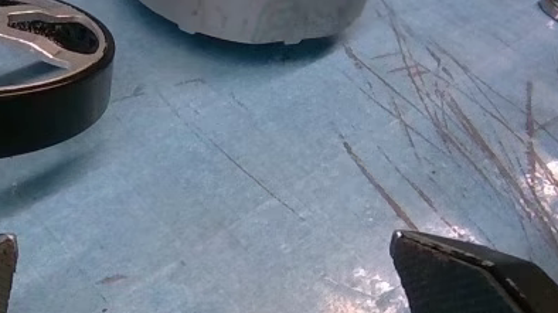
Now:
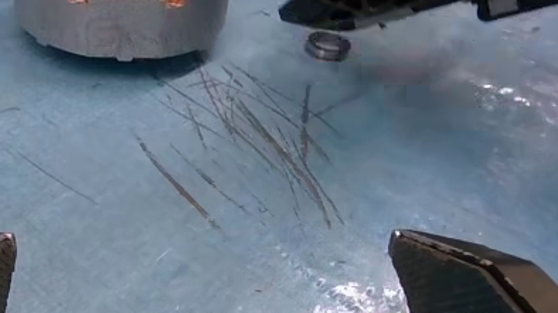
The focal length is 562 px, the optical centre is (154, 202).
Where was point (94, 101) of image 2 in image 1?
[286, 80]
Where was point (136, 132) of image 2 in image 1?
[338, 127]
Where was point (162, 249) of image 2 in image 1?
[382, 289]
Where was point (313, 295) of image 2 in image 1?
out of view
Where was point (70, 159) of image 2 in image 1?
[268, 155]
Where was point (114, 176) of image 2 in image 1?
[319, 184]
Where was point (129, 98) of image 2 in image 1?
[325, 80]
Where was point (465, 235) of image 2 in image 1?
out of view
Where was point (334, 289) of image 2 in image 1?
out of view
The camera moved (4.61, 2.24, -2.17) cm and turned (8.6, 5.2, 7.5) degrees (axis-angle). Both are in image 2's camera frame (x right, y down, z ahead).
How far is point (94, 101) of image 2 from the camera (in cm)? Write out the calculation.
Same point in image 1: (286, 80)
Lens distortion: small
Without the rotation = (286, 80) rotated by (-8.6, -5.2, -7.5) degrees = (220, 155)
Parallax in x = 220 - 94 = 126 px
Pixels from centre = 220 - 154 = 66 px
Depth = (focal length * move right - pixels from centre * move ahead) / parallax = (562 * 4.61 - 66 * (-2.17)) / 126 = (2590.82 - (-143.22)) / 126 = 2734.04 / 126 = 21.7 cm
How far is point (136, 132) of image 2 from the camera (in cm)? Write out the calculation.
Same point in image 1: (338, 127)
Lens distortion: small
Without the rotation = (338, 127) rotated by (-8.6, -5.2, -7.5) degrees = (276, 193)
Parallax in x = 276 - 136 = 140 px
Pixels from centre = 276 - 154 = 122 px
Depth = (focal length * move right - pixels from centre * move ahead) / parallax = (562 * 4.61 - 122 * (-2.17)) / 140 = (2590.82 - (-264.74)) / 140 = 2855.56 / 140 = 20.4 cm
